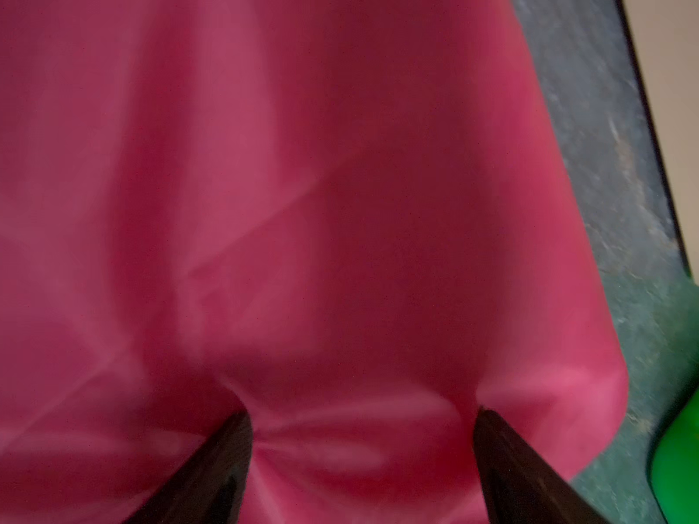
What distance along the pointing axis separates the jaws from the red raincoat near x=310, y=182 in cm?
3.3

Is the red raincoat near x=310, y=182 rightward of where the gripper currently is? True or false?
False

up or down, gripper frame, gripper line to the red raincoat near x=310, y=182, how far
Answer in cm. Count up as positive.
6.6

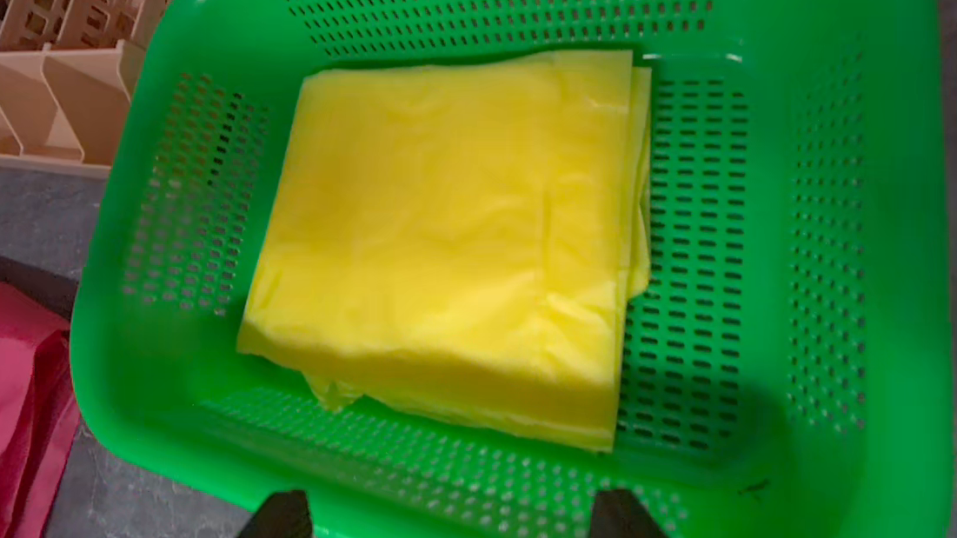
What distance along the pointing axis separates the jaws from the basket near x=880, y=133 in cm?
11.4

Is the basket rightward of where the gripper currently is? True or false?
True

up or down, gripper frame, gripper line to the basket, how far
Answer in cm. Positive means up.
2.2

